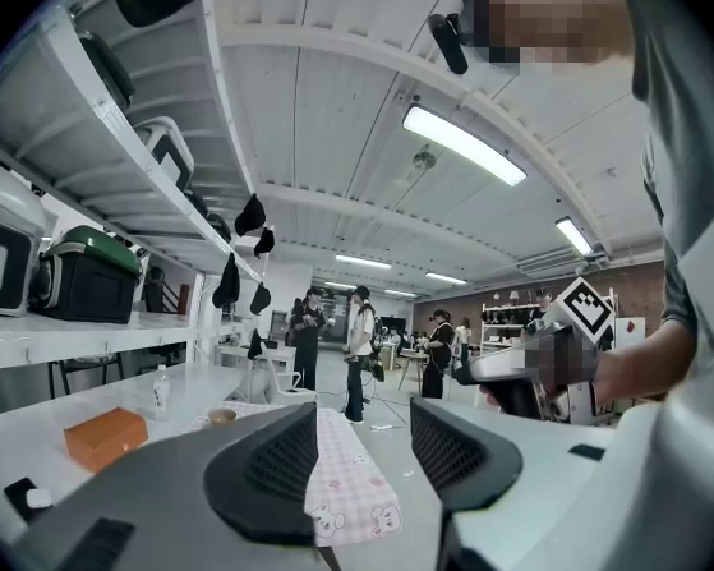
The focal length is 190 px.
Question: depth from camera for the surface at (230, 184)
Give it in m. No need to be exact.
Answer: 1.01 meters

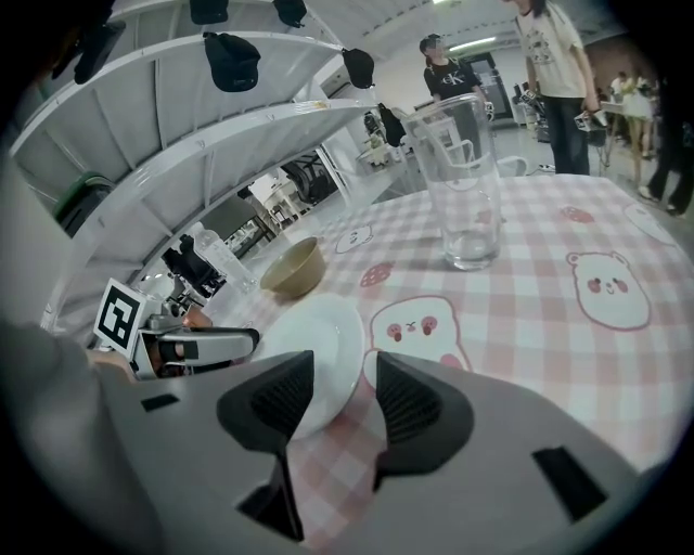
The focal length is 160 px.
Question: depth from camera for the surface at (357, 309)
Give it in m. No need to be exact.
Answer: 0.17 meters

